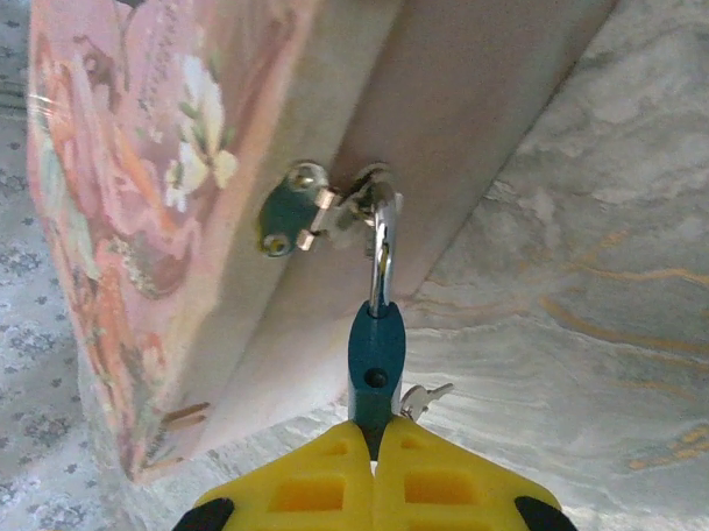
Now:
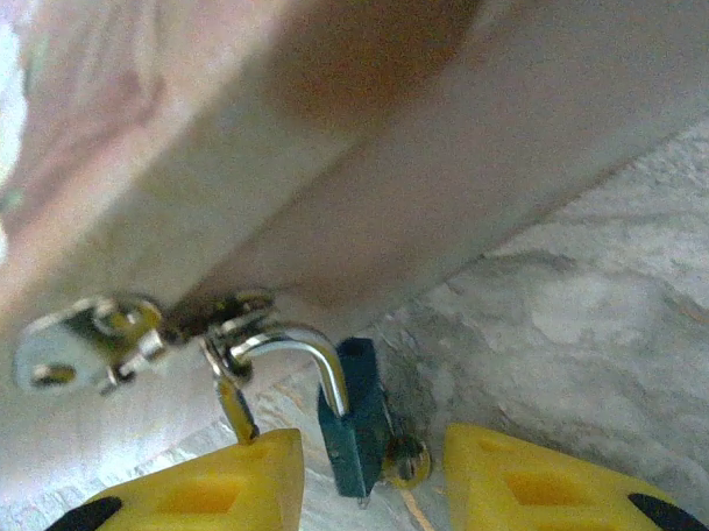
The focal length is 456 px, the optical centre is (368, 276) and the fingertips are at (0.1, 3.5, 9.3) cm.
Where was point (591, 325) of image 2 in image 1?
[646, 92]
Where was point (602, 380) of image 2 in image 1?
[671, 130]
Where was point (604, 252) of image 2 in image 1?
[634, 29]
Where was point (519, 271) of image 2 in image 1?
[568, 86]
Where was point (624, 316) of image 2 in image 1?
[670, 69]
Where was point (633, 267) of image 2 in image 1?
[664, 27]
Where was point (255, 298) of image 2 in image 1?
[377, 169]
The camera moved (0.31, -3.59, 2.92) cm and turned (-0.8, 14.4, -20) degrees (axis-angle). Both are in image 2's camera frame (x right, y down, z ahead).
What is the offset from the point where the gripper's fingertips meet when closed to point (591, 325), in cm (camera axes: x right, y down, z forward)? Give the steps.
In image 1: (646, 92)
Lens distortion: small
Corrected for the turn = (646, 92) rotated by (0.8, -14.4, 20) degrees = (550, 183)
Disparity in y = 183 - 325 = -142 px
Pixels from centre = 183 - 276 = -93 px
Depth = (focal length × move down - pixels from centre × move ahead) / disparity = (456 × (-3.59) - (-93) × 2.92) / (-142) = (-1637.04 - (-271.56)) / (-142) = -1365.48 / (-142) = 9.6 cm
Right of the camera = (x - centre x) × depth / focal length = (591 - 368) × 9.6 / 456 = 4.7 cm
Down from the camera = (y - centre y) × depth / focal length = (325 - 276) × 9.6 / 456 = 1.0 cm
Offset = (right, down, depth) - fingertips = (4.7, 1.0, 9.6) - (0.1, 3.5, 9.3) = (4.6, -2.5, 0.3) cm
Between the fingers? no
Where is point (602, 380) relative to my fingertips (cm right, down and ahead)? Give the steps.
In image 1: (671, 130)
Lens distortion: small
Corrected for the turn = (671, 130) rotated by (0.8, -14.4, 20) degrees = (556, 222)
Disparity in y = 222 - 380 = -158 px
Pixels from centre = 222 - 276 = -54 px
Depth = (focal length × move down - pixels from centre × move ahead) / disparity = (456 × (-3.59) - (-54) × 2.92) / (-158) = (-1637.04 - (-157.68)) / (-158) = -1479.36 / (-158) = 9.4 cm
Right of the camera = (x - centre x) × depth / focal length = (602 - 368) × 9.4 / 456 = 4.8 cm
Down from the camera = (y - centre y) × depth / focal length = (380 - 276) × 9.4 / 456 = 2.1 cm
Offset = (right, down, depth) - fingertips = (4.8, 2.1, 9.4) - (0.1, 3.5, 9.3) = (4.7, -1.4, 0.1) cm
Between the fingers? maybe
